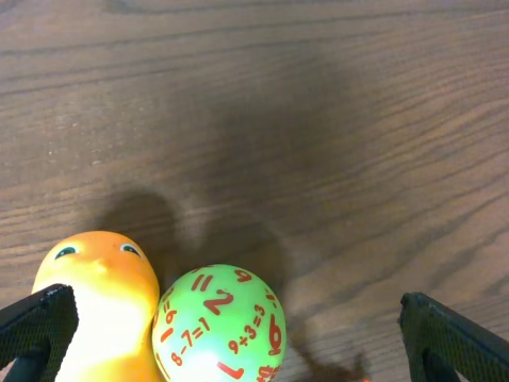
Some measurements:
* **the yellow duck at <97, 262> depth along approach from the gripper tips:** 5.6 cm.
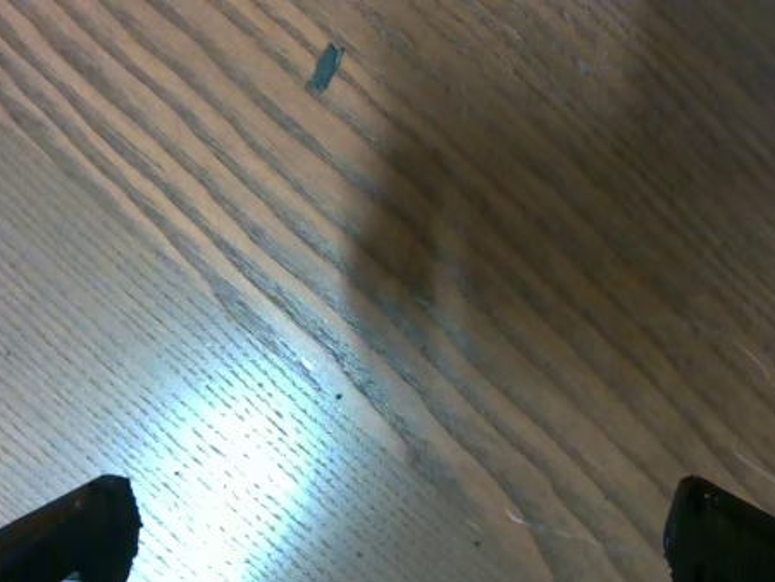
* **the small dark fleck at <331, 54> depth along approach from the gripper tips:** 10.9 cm.
